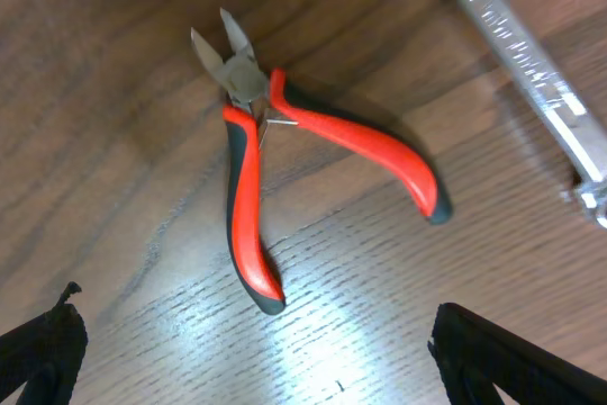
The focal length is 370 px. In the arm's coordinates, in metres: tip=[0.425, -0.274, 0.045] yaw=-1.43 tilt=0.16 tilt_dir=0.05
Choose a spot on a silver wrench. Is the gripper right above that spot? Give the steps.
Silver wrench: at (585, 140)
Where the gripper would land: (253, 265)
Gap right in the image ≈ 0.111 m
Gap up in the image ≈ 0.047 m
Image right, in the arm's axes = (cos(yaw), sin(yaw)) = (cos(-1.43), sin(-1.43)) = (0.140, -0.990)
Image up, in the arm's axes = (-sin(yaw), cos(yaw)) = (0.990, 0.140)
Move = gap right × image right + gap up × image up = 0.111 × (0.140, -0.990) + 0.047 × (0.990, 0.140) = (0.062, -0.103) m
Target = tip + move = (0.425, -0.274) + (0.062, -0.103) = (0.487, -0.377) m
Distance to move = √(0.062² + (-0.103)²) = 0.120 m
Lined up (within 0.02 m)? 0.120 ≥ 0.02, so no
